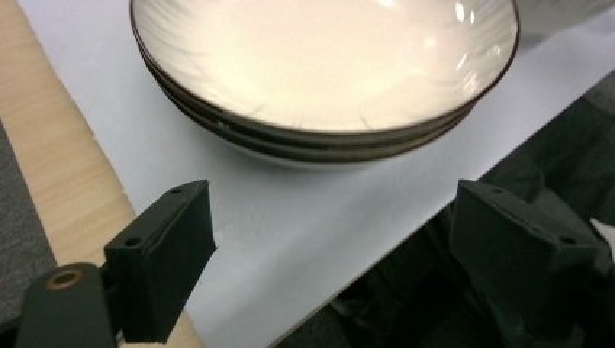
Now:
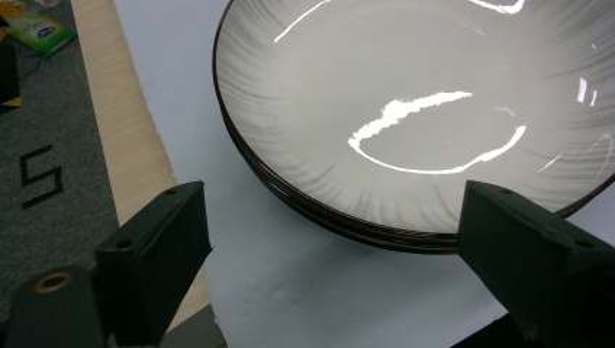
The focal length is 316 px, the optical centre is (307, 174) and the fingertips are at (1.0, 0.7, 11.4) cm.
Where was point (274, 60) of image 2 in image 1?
[193, 19]
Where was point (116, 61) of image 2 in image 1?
[13, 37]
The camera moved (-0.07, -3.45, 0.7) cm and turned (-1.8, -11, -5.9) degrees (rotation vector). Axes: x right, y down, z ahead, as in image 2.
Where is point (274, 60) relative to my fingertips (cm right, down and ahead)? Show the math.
In image 1: (193, 19)
Lens distortion: small
With the camera's turn undone = (193, 19) rotated by (1.8, 11, 5.9) degrees = (273, 6)
Disparity in y = 6 - 60 = -54 px
Pixels from centre = 6 - 174 = -168 px
Depth = (focal length × move down - pixels from centre × move ahead) / disparity = (316 × (-3.45) - (-168) × 0.7) / (-54) = (-1090.2 - (-117.6)) / (-54) = -972.6 / (-54) = 18.0 cm
Right of the camera = (x - centre x) × depth / focal length = (274 - 307) × 18.0 / 316 = -1.9 cm
Down from the camera = (y - centre y) × depth / focal length = (60 - 174) × 18.0 / 316 = -6.5 cm
Offset = (right, down, depth) - fingertips = (-1.9, -6.5, 18.0) - (1.0, 0.7, 11.4) = (-2.9, -7.2, 6.6) cm
Between the fingers? no
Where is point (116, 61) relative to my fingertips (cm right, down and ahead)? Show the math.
In image 1: (13, 37)
Lens distortion: small
With the camera's turn undone = (13, 37) rotated by (1.8, 11, 5.9) degrees = (120, 21)
Disparity in y = 21 - 61 = -40 px
Pixels from centre = 21 - 174 = -153 px
Depth = (focal length × move down - pixels from centre × move ahead) / disparity = (316 × (-3.45) - (-153) × 0.7) / (-40) = (-1090.2 - (-107.1)) / (-40) = -983.1 / (-40) = 24.6 cm
Right of the camera ≈ -15.0 cm
Down from the camera ≈ -8.9 cm
Offset = (right, down, depth) - fingertips = (-15.0, -8.9, 24.6) - (1.0, 0.7, 11.4) = (-16.0, -9.6, 13.2) cm
Between the fingers? no
